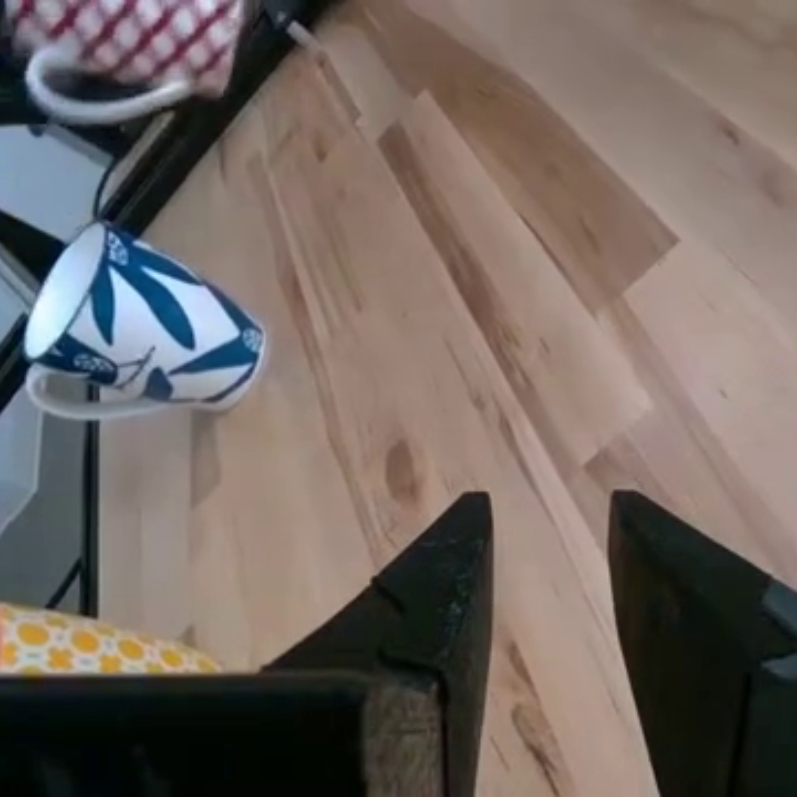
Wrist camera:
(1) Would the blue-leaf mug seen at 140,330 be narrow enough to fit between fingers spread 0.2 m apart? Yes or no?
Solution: Yes.
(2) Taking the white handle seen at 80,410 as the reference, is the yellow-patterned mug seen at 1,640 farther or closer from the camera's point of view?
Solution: closer
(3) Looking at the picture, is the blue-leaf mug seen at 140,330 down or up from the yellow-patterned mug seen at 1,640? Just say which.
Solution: up
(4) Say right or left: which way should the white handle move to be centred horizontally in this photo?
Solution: right
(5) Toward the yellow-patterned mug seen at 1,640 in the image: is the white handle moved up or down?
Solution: down
